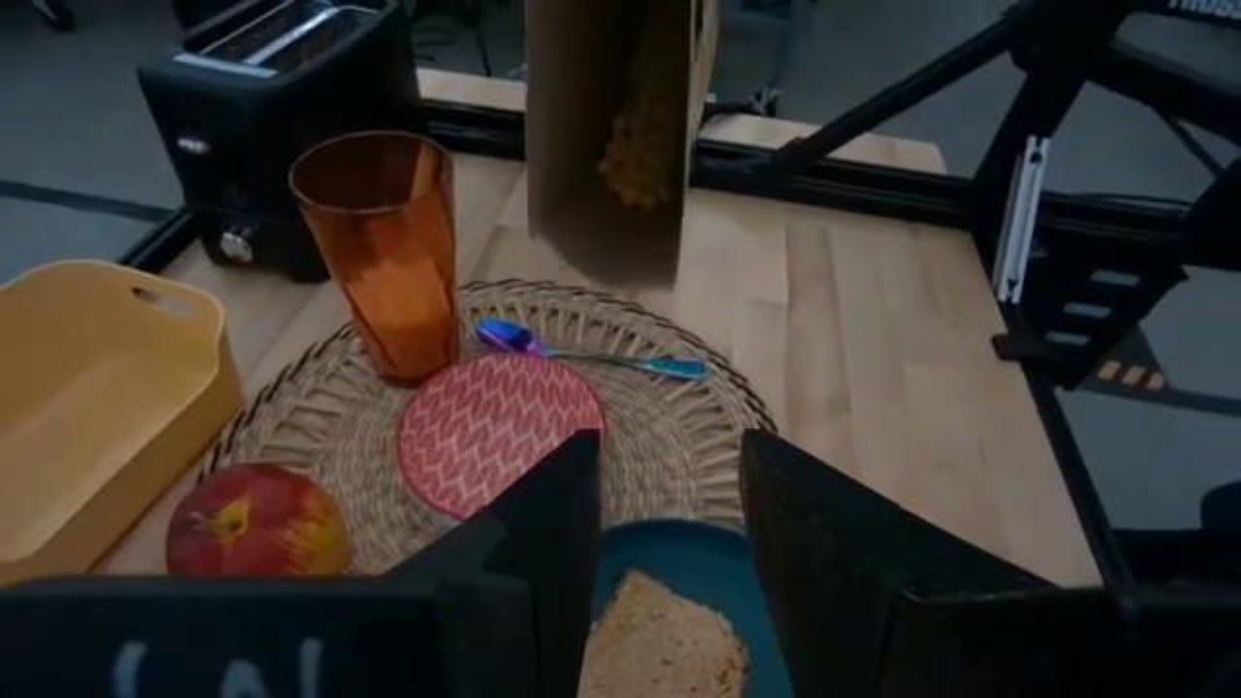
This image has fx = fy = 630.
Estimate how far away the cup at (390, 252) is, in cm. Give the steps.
Physical size: about 7.8 cm
Edges: (337, 279), (452, 223)
Size in the image = sqrt((452 - 337)^2 + (279 - 223)^2) = 128 px
Depth = focal length * physical size / size in the image = 630 * 7.8 / 128 = 38.4 cm
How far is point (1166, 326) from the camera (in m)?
1.891
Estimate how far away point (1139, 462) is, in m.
1.526
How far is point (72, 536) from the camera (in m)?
0.326
